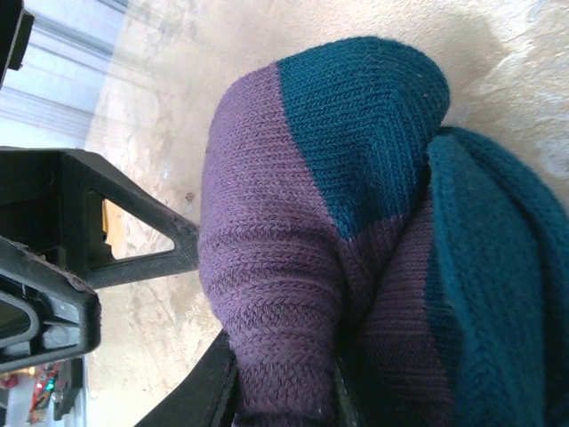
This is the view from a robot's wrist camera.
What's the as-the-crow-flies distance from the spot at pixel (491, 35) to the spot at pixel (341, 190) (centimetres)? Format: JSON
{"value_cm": 5.6}
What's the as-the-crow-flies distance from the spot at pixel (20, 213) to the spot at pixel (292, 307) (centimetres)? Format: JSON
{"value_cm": 12.8}
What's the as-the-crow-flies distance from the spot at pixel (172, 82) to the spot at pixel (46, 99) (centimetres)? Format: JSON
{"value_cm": 38.3}
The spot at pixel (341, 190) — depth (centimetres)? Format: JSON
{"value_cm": 7.6}
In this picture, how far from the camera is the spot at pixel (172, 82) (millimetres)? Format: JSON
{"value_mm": 264}
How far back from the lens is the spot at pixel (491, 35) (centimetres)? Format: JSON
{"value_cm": 8.5}
